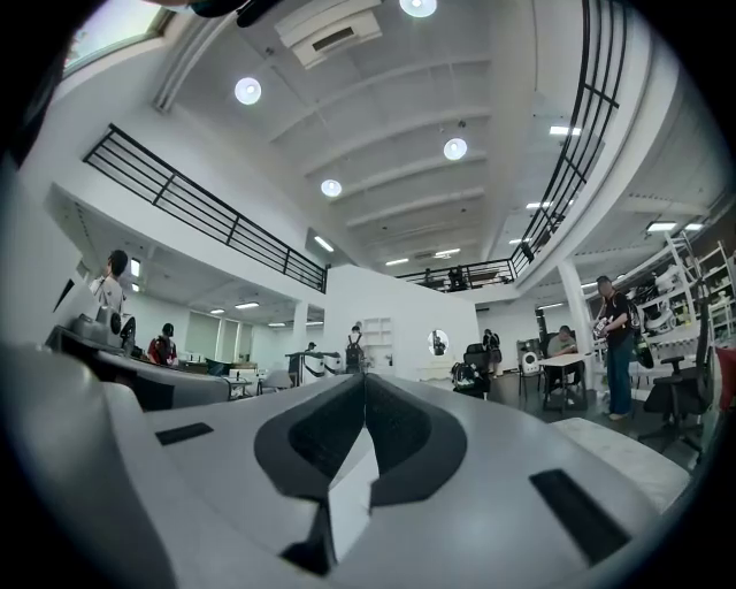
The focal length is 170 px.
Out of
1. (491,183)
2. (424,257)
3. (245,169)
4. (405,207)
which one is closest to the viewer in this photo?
(245,169)

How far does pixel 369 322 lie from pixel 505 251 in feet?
24.00

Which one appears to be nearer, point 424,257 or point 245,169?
point 245,169

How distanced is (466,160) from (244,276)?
6.12 m

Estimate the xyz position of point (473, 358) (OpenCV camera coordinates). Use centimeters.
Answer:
(175.1, 113.4, 255.5)

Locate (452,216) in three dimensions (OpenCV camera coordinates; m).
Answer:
(3.062, -2.723, 5.729)

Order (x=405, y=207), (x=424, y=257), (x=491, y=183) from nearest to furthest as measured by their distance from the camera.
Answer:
1. (x=491, y=183)
2. (x=405, y=207)
3. (x=424, y=257)

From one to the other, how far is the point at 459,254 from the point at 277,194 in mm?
7678

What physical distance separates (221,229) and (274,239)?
1152mm

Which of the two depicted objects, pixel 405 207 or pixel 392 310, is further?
pixel 405 207

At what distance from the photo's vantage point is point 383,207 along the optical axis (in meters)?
5.71

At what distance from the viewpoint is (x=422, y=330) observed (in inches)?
139.17

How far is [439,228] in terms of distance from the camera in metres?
6.31

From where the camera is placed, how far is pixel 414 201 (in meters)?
5.39

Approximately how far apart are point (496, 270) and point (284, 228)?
6195mm

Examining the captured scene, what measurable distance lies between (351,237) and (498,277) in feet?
17.93

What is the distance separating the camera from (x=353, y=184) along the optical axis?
4.83 meters

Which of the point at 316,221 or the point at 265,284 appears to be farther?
the point at 316,221

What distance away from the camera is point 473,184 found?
4528 mm

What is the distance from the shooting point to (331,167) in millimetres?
4244

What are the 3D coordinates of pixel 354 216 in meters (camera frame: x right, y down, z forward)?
(-0.526, -2.740, 6.103)

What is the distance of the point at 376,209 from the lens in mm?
5789

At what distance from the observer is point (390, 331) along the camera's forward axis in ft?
12.30
